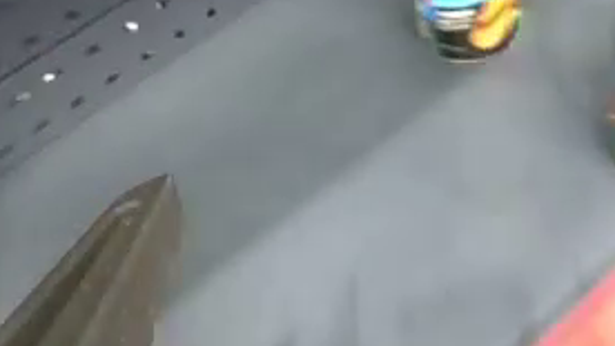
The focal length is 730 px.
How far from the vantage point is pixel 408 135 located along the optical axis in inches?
16.23

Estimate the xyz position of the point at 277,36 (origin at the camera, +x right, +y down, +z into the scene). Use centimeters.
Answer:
(-1.7, -8.7, 49.3)

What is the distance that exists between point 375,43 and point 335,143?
81 millimetres

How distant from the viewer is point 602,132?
1.239 feet

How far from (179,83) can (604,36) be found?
10.49 inches

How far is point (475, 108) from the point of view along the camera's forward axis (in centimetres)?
41.2

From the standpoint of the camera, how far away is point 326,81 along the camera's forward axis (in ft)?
1.495

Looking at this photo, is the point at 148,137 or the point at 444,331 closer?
the point at 444,331

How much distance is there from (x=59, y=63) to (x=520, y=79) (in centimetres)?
27.3

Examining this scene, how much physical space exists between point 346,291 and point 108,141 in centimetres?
19.4

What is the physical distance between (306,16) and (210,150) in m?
0.119

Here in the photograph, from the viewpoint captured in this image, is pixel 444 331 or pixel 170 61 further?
pixel 170 61

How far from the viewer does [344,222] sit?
1.269 ft

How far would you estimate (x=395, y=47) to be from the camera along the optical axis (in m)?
0.458

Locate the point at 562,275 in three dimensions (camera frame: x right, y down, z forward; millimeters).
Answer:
(123, 49, 333)

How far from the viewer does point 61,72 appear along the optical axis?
1.536ft

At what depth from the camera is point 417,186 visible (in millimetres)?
389

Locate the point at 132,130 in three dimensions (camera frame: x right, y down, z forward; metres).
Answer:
(-0.105, -0.024, 0.472)

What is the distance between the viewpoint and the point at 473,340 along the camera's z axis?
32.6 centimetres

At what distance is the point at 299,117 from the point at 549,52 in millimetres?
153
